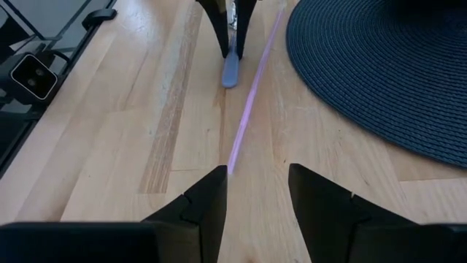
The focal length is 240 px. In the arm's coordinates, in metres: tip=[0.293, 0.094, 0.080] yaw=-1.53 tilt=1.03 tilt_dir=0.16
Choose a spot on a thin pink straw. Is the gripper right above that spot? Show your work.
Thin pink straw: pixel (245, 117)
Going straight down, the gripper lands at: (270, 227)
Error right in the picture ~ -0.016 m
Error up in the picture ~ 0.107 m
Picture right, in the arm's axes = (cos(yaw), sin(yaw)) = (cos(-1.53), sin(-1.53)) = (0.041, -0.999)
Picture up, in the arm's axes = (-sin(yaw), cos(yaw)) = (0.999, 0.041)
Move = error right * picture right + error up * picture up = -0.016 * (0.041, -0.999) + 0.107 * (0.999, 0.041) = (0.106, 0.020) m
Goal = tip + move = (0.293, 0.094) + (0.106, 0.020) = (0.399, 0.114) m
Length of the move = sqrt(0.106**2 + 0.020**2) = 0.108 m
Lined up (within 0.02 m)? 0.108 >= 0.02, so no
